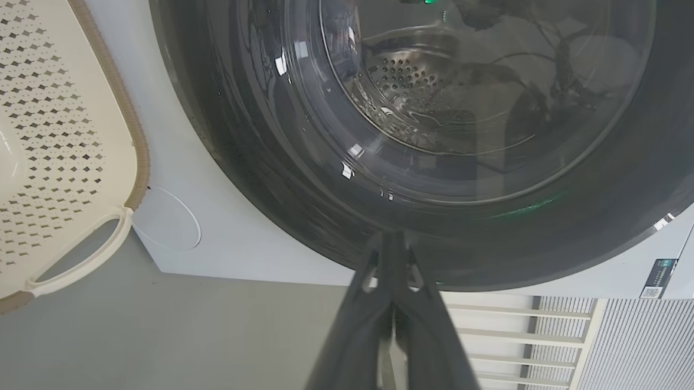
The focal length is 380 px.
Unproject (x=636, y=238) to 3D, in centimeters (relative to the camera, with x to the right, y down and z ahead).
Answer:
(25.2, 4.0, 29.5)

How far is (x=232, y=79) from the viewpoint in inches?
12.57

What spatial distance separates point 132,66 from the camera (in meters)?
0.38

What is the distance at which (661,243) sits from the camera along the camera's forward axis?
337 mm

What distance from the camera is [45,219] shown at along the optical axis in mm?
390

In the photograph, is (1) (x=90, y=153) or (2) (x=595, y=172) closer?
(2) (x=595, y=172)

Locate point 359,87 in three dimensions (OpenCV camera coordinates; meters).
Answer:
(0.012, -0.099, 0.343)

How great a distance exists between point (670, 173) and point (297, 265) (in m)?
0.40

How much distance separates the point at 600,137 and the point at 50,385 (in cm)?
61.2

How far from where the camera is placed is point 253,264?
510mm

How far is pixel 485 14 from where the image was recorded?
10.90 inches

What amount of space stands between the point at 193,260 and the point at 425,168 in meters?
0.35

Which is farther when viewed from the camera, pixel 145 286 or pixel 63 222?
pixel 145 286

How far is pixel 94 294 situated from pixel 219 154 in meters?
0.28

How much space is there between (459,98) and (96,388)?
21.59 inches

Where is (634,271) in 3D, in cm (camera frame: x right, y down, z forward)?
(31.1, 8.5, 36.7)

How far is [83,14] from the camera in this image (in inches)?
13.36

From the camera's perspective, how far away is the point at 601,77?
264 millimetres

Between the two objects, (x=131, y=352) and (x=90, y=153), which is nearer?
(x=90, y=153)

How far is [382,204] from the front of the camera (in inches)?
14.42

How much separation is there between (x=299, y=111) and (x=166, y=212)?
0.25 m

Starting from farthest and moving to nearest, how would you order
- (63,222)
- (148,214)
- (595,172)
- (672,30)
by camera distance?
(148,214)
(63,222)
(595,172)
(672,30)

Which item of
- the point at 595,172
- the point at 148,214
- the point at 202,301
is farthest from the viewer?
the point at 202,301
